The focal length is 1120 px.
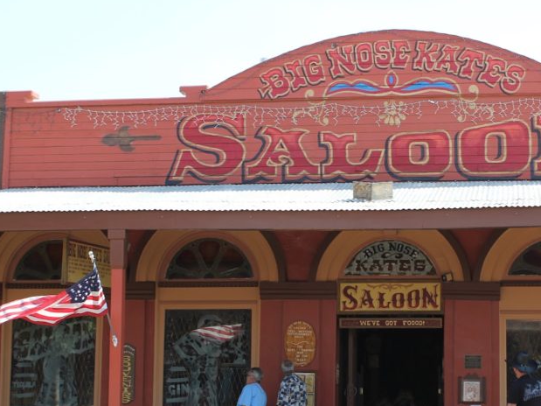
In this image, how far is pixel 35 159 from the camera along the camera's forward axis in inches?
599

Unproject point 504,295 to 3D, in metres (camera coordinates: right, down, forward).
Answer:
(2.83, 1.12, 13.42)

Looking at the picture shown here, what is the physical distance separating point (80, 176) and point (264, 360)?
3.49 metres

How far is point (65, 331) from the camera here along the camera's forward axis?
48.7ft

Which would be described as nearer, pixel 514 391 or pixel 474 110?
pixel 514 391

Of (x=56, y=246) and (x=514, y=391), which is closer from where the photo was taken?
(x=514, y=391)

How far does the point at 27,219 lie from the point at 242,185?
293 centimetres

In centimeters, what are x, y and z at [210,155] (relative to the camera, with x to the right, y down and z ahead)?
(-78, -62, 1460)

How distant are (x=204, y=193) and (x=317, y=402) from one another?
2.91 m

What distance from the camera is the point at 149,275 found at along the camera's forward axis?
47.3 feet

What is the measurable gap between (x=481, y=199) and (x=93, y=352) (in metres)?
5.65

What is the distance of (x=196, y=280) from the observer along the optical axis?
14.4 meters

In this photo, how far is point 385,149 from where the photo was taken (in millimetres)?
14074

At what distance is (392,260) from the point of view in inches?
548

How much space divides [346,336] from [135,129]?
3889 millimetres

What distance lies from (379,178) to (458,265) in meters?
1.49

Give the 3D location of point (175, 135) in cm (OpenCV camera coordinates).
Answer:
(-124, -88, 1476)

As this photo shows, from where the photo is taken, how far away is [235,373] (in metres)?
14.2

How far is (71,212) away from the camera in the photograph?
40.4ft

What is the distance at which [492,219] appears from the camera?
11396 mm

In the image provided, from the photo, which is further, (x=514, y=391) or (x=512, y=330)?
(x=512, y=330)
